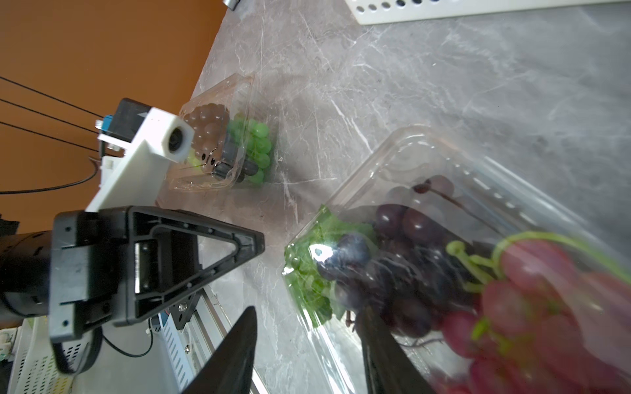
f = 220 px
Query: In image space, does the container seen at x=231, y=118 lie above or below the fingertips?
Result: The container seen at x=231, y=118 appears above the fingertips in the image.
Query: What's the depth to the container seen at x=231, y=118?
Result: 25.0 cm from the camera.
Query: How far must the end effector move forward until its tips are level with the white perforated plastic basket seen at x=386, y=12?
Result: About 20.7 cm.
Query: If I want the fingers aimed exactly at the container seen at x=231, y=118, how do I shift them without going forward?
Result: The offset is 8.9 cm left and 4.6 cm up.
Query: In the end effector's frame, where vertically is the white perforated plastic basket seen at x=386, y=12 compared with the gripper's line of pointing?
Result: About 13.8 cm up.
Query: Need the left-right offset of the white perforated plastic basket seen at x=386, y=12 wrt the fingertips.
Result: I'd say 7.5 cm right.
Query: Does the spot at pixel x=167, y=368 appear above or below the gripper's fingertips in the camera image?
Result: The spot at pixel x=167, y=368 appears below the gripper's fingertips in the camera image.
